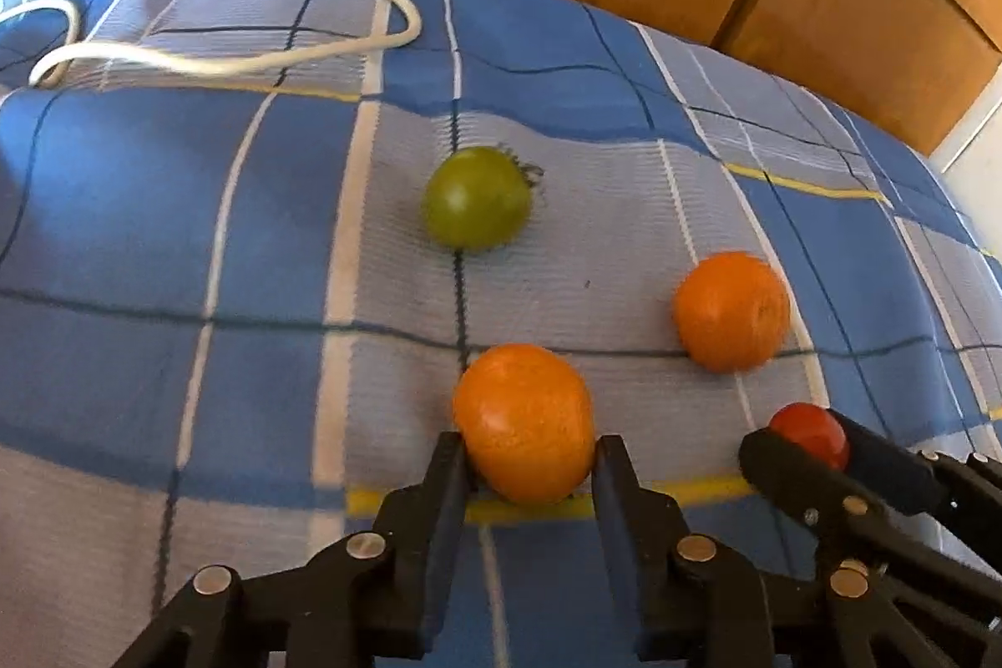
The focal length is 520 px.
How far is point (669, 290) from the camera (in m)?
0.179
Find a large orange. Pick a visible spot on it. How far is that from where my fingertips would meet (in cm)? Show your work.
Where the fingertips would meet: at (527, 446), depth ≈ 13.1 cm
Large orange: at (520, 404), depth ≈ 10.4 cm
Forward = object depth - fingertip depth = 10.4 - 13.1 = -2.7 cm
Right of the fingertips ≈ -0.1 cm
Down from the fingertips ≈ -1.6 cm
Total distance = √(forward² + right² + down²) = √((-2.7)² + (-0.1)² + (-1.6)²) = 3.1 cm
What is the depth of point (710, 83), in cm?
29.2
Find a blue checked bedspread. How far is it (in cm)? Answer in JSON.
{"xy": [199, 329], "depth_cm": 12.2}
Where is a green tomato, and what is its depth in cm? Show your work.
Position in the image: (478, 197)
Edge pixels: (423, 199), (531, 199)
Span in pixels = 531 - 423 = 108 px
Real span ≈ 3.3 cm
Distance = focal length · real span / span in pixels = 520 · 3.3 / 108 = 15.9 cm
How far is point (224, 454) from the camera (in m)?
0.107
